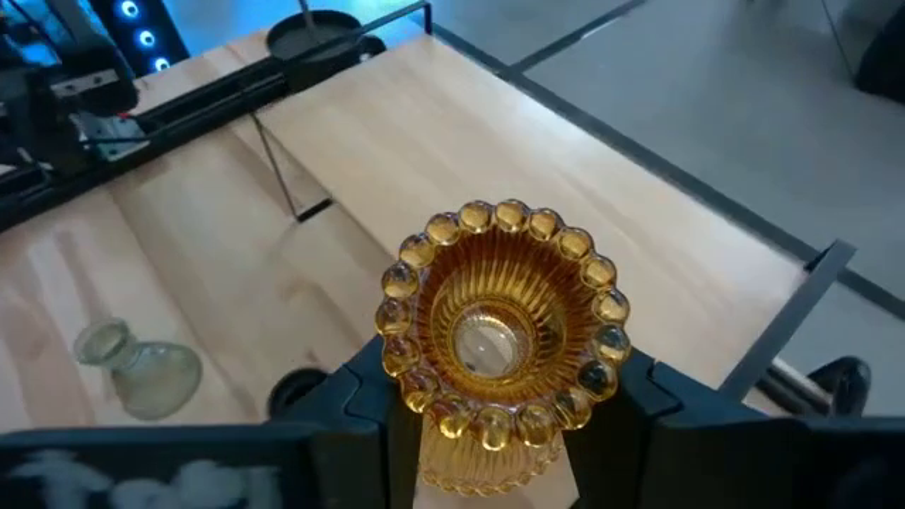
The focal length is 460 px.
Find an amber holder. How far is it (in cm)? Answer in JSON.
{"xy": [501, 318], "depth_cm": 9.4}
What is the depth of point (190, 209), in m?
0.533
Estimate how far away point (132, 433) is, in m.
0.035
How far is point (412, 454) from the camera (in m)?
0.084
